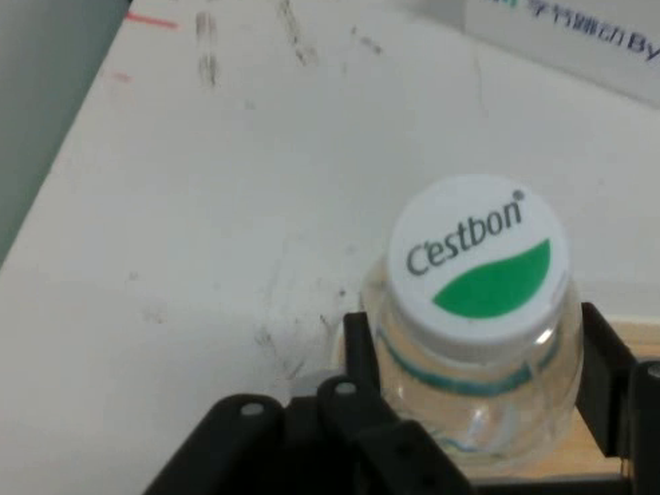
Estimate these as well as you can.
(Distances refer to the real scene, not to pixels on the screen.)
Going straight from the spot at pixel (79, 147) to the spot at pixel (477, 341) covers thirty-five centimetres.
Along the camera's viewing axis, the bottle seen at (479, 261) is fifteen centimetres out.
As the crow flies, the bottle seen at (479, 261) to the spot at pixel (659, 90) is thirty centimetres.
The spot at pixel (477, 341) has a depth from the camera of fifteen centimetres.
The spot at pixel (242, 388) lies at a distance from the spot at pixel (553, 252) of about twenty-five centimetres.
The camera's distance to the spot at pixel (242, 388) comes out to thirty-eight centimetres.
